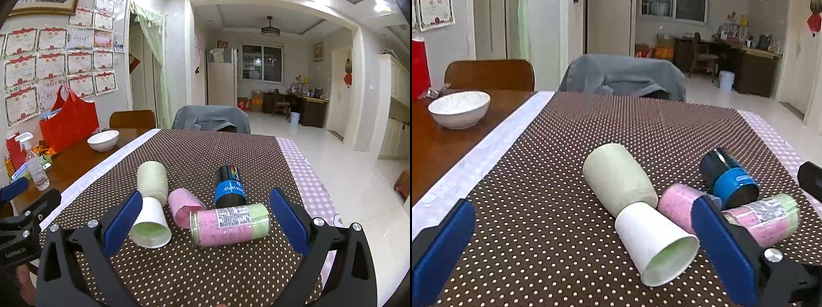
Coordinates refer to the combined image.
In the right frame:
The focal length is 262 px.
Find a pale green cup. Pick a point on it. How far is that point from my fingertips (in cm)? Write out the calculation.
Where the fingertips would meet: at (581, 194), depth ~ 13.1 cm
Pale green cup: at (619, 179), depth ~ 33.2 cm
Ahead = object depth - fingertip depth = 33.2 - 13.1 = 20.1 cm
Right of the fingertips ~ 4.9 cm
Down from the fingertips ~ 3.4 cm
Straight-line distance = sqrt(ahead**2 + right**2 + down**2) = sqrt(20.1**2 + 4.9**2 + 3.4**2) = 21.0 cm
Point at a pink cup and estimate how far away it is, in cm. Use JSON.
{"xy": [678, 207], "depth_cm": 29.8}
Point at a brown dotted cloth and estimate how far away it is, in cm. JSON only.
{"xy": [538, 266], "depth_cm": 26.6}
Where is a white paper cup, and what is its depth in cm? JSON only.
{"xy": [659, 245], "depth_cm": 22.5}
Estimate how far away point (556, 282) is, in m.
0.248
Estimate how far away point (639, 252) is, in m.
0.238
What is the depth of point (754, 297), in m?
0.055
